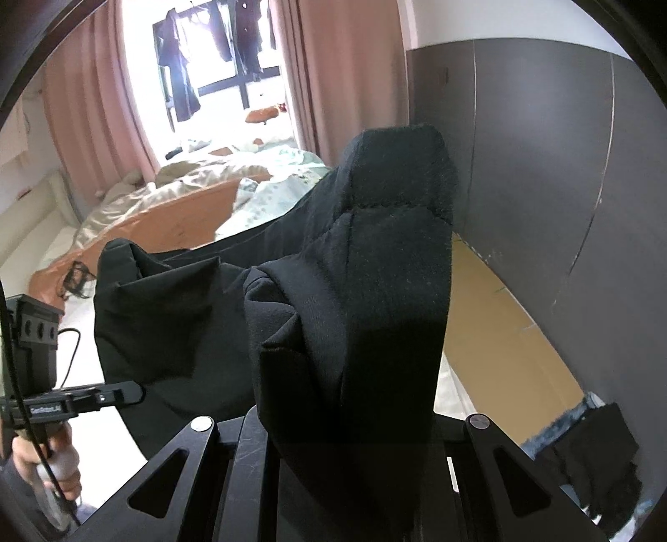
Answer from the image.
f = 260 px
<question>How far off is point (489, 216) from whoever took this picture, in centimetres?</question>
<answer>Somewhere near 106.6 centimetres.</answer>
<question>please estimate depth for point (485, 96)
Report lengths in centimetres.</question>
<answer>76.3 centimetres or so.</answer>
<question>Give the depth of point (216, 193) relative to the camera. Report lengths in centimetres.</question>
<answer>It's about 83.6 centimetres away.</answer>
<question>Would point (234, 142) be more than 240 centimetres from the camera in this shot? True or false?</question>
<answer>false</answer>
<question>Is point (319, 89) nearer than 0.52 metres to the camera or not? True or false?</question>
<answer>false</answer>
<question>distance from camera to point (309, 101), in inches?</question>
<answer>Somewhere near 45.8 inches.</answer>
